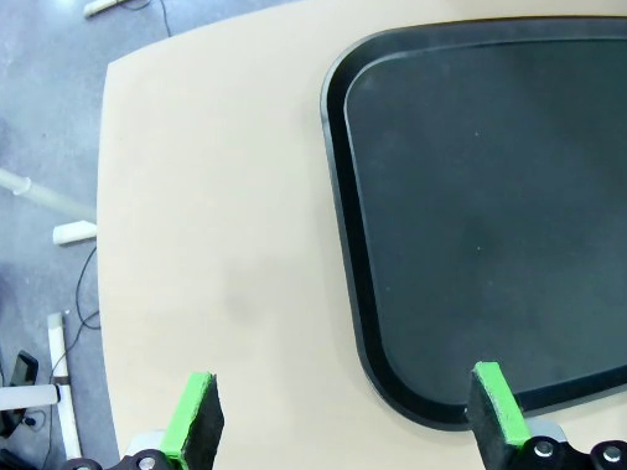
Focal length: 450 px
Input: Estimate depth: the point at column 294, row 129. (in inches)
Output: 12.1
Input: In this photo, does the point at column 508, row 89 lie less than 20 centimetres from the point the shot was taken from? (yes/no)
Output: No.
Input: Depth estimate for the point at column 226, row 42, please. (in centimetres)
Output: 33.6
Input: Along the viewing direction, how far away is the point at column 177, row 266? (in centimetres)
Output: 30.0
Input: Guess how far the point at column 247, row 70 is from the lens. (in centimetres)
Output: 32.5
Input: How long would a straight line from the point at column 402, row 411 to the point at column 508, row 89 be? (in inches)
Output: 8.8
